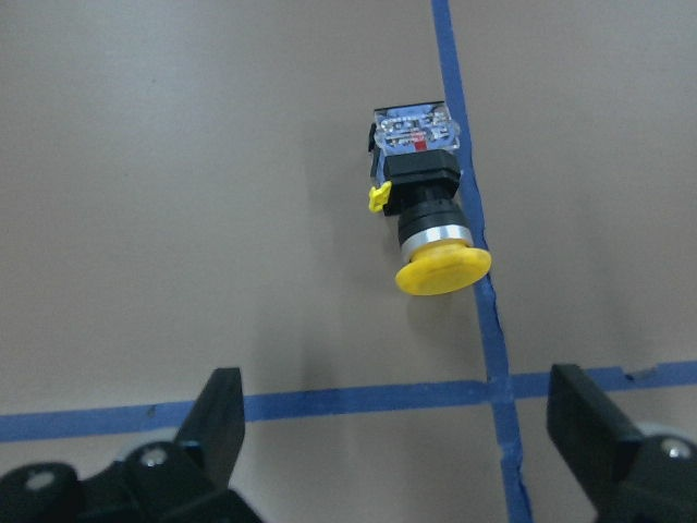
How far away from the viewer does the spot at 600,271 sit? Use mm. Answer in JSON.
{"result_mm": 231}
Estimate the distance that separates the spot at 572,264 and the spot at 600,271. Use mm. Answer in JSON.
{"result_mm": 13}
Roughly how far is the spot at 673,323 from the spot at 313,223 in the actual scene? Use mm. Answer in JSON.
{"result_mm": 167}
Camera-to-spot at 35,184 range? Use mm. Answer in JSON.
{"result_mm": 234}
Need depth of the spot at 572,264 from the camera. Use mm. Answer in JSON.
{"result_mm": 232}
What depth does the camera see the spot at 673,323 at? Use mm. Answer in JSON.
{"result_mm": 224}
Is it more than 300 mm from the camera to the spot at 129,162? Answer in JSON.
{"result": false}
